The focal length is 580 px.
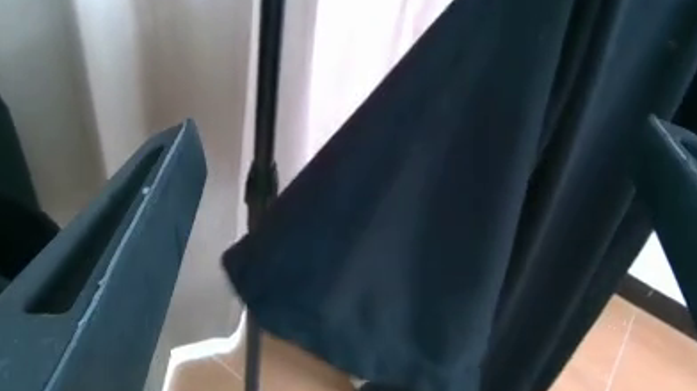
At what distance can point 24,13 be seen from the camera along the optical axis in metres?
0.54

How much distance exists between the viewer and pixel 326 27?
3.087 feet

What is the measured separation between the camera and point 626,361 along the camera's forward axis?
1424 mm

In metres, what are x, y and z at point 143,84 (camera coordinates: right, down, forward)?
(-0.254, -0.139, 0.716)

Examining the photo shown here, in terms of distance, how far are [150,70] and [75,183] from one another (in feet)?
0.54

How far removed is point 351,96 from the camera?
110.0cm

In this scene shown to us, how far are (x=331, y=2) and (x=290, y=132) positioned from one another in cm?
23.5

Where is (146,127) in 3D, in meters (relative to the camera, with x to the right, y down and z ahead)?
(-0.260, -0.090, 0.751)

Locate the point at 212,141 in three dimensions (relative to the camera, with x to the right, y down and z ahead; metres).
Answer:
(-0.204, -0.083, 0.875)

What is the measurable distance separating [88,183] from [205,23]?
0.825ft

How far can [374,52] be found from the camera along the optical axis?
1082 millimetres

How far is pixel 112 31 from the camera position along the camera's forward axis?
636mm

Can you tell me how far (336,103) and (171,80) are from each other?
391 mm

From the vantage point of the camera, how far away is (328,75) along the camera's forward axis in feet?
3.33

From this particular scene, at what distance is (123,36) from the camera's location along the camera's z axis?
25.71 inches

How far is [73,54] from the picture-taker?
59.5 centimetres
